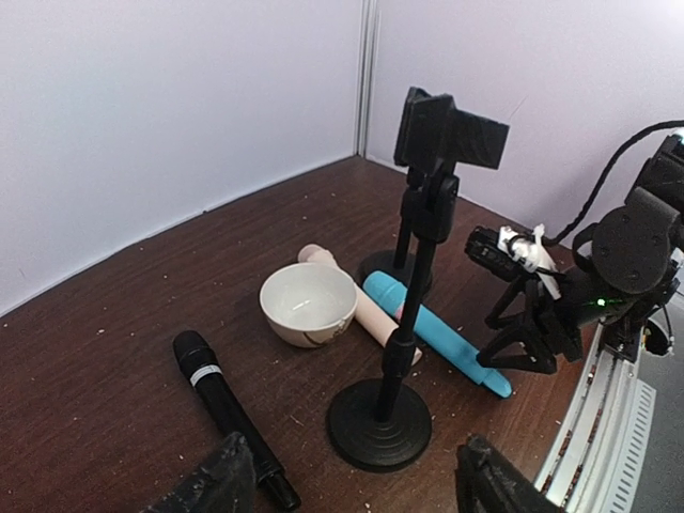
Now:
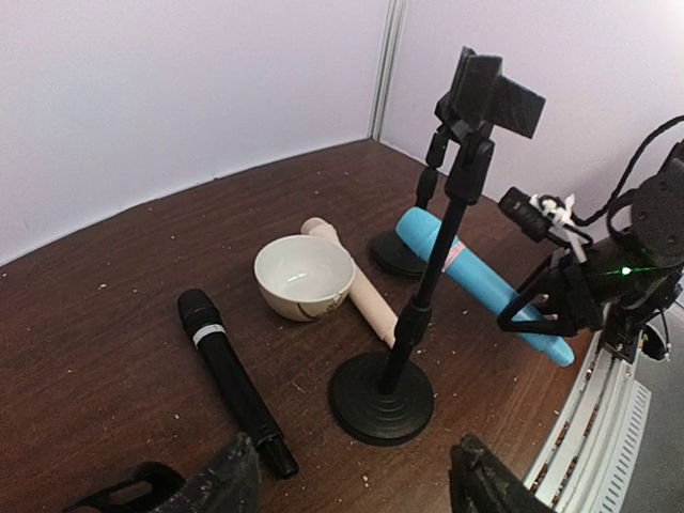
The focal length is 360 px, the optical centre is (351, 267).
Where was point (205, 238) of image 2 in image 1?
[197, 275]
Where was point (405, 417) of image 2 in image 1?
[403, 443]
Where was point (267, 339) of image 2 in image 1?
[263, 374]
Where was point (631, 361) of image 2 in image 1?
[633, 360]
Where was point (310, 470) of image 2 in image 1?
[313, 501]
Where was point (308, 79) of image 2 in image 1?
[287, 103]
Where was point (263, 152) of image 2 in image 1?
[249, 180]
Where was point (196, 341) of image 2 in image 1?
[193, 382]
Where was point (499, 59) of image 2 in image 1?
[449, 97]
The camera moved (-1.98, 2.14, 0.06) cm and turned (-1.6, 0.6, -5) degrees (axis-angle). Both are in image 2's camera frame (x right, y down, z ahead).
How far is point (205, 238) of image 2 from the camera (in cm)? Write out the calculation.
Match in image 1: (197, 275)
Lens distortion: too large to triangulate
Depth by eye ≈ 52.5 cm
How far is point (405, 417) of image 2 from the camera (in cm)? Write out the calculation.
Match in image 1: (403, 443)
Lens distortion: too large to triangulate
Depth by eye ≈ 33.0 cm
